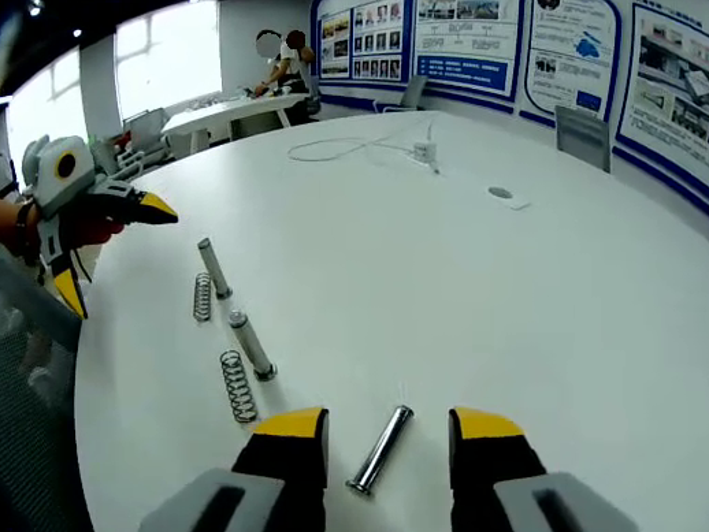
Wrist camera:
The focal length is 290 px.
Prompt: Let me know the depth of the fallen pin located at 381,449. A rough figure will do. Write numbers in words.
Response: Thirteen centimetres.

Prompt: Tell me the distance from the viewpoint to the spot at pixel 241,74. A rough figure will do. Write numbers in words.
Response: Three hundred forty-eight centimetres.

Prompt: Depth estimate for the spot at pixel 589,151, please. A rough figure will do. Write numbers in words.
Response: Ninety-four centimetres.

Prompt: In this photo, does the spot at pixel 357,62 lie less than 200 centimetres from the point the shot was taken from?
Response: Nope.

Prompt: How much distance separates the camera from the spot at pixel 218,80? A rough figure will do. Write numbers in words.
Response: Three hundred thirty-four centimetres.

